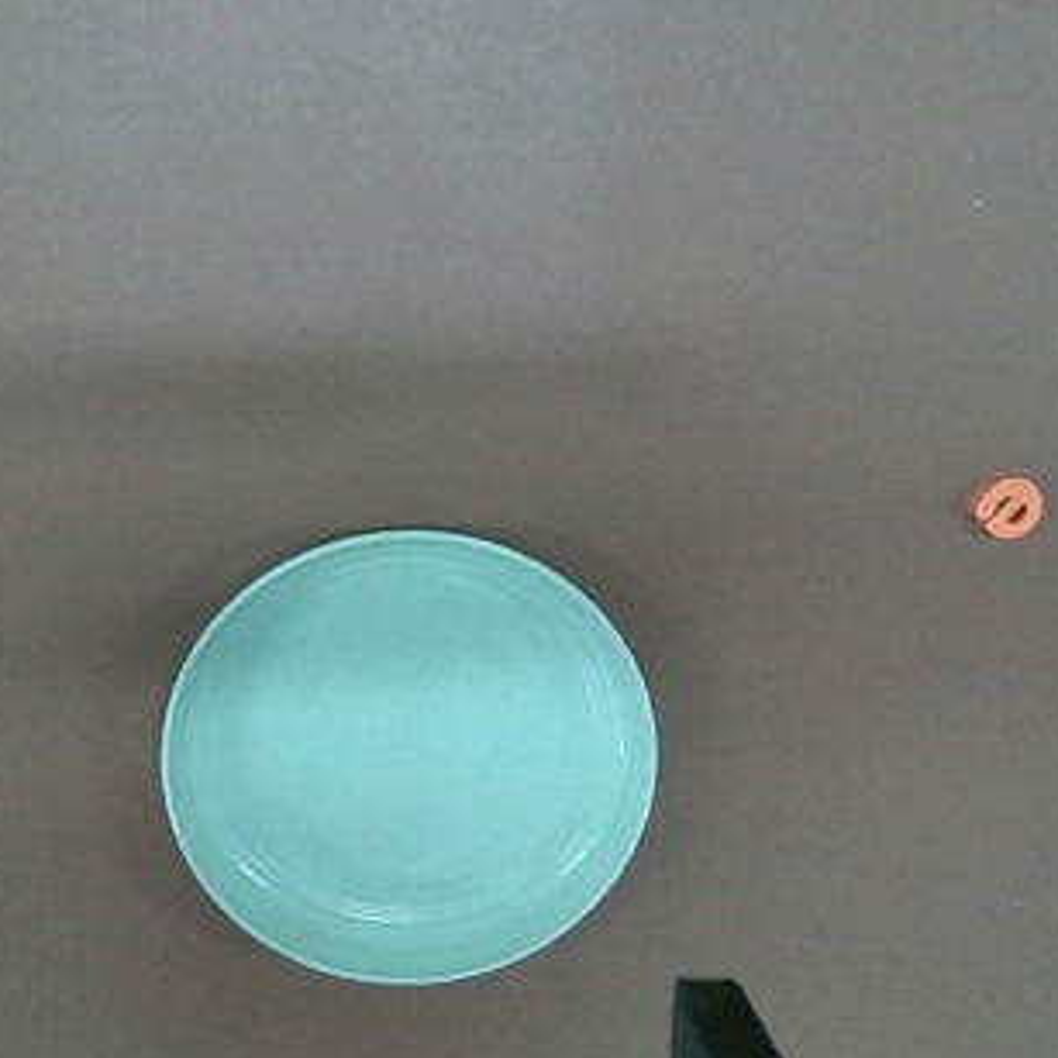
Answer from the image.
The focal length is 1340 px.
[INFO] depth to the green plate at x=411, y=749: 55.1 centimeters
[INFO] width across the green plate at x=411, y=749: 19.6 centimeters
